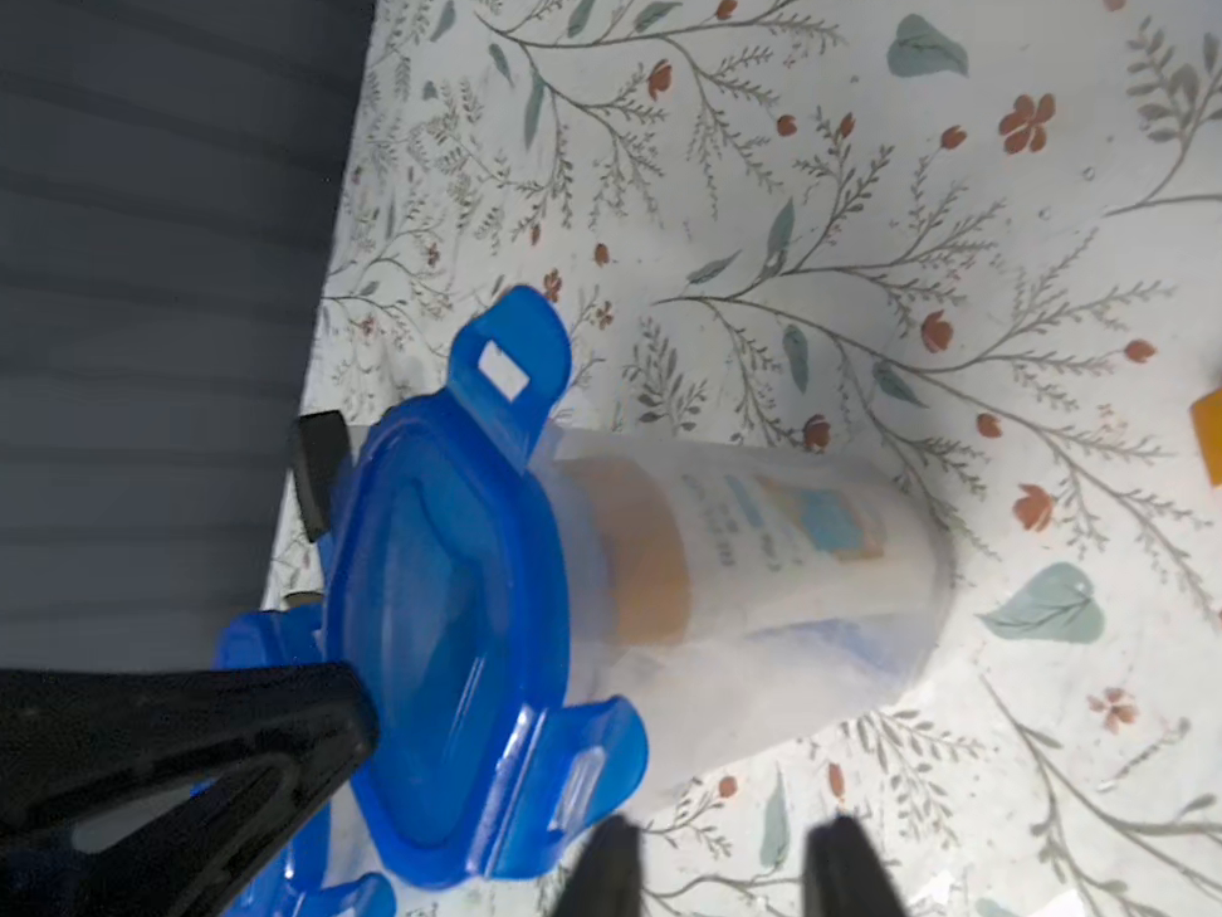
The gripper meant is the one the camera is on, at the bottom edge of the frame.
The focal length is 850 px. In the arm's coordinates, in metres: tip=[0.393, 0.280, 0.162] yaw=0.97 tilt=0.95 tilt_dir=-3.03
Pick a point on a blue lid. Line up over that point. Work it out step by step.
Blue lid: pixel (492, 770)
Where the gripper would land: (1169, 706)
Error right in the picture ≈ -0.064 m
Error up in the picture ≈ -0.001 m
Picture right, in the arm's axes = (cos(yaw), sin(yaw)) = (cos(0.97), sin(0.97)) = (0.565, 0.825)
Picture up, in the arm's axes = (-sin(yaw), cos(yaw)) = (-0.825, 0.565)
Move = error right × picture right + error up × picture up = -0.064 × (0.565, 0.825) + (-0.001) × (-0.825, 0.565) = (-0.035, -0.053) m
Target = tip + move = (0.393, 0.280) + (-0.035, -0.053) = (0.358, 0.227) m
Distance to move = √((-0.035)² + (-0.053)²) = 0.064 m
Lined up to begin with (within 0.02 m)? 0.064 ≥ 0.02, so no
